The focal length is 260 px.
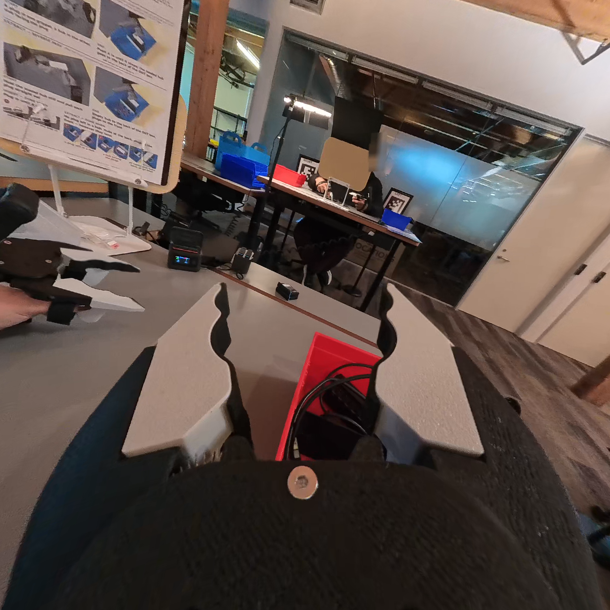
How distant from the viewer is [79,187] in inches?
31.60

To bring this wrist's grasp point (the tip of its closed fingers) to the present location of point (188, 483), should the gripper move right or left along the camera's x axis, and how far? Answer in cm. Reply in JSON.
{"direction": "left", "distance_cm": 2.3}

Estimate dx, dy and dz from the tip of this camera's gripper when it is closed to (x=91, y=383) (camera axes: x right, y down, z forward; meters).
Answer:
(-0.272, 0.113, 0.172)

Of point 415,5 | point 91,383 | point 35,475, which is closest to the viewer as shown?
point 35,475

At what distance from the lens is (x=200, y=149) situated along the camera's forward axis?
2754 millimetres

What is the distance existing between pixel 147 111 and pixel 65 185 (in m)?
0.424

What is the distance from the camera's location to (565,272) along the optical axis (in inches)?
133.67

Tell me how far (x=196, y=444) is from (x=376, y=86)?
14.617ft

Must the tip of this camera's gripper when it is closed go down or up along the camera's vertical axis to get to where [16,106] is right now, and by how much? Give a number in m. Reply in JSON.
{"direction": "up", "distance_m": 0.369}

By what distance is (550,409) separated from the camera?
2.223m

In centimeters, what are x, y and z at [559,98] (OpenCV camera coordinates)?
(277.7, -225.6, 279.4)

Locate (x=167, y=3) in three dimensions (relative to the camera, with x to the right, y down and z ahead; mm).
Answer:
(-283, -621, 527)

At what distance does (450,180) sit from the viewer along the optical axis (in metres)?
3.371

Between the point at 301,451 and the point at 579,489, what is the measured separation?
85.95 inches

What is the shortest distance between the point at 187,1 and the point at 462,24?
150.75 inches

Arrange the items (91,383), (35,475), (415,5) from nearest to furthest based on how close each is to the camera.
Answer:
(35,475)
(91,383)
(415,5)

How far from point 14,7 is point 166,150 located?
29.7 centimetres

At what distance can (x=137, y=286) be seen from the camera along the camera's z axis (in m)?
0.527

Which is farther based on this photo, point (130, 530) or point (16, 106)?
point (16, 106)

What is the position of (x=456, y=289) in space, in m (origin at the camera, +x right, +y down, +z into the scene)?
(2.289, -0.228, 3.869)

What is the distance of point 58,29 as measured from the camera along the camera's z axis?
0.485m

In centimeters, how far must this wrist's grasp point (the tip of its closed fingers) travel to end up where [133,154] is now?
66.0

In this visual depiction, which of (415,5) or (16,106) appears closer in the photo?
(16,106)

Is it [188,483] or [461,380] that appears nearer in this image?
[188,483]

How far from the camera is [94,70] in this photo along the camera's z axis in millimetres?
519

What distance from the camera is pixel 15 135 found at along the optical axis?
1.648 ft

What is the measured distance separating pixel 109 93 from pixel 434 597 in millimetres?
818
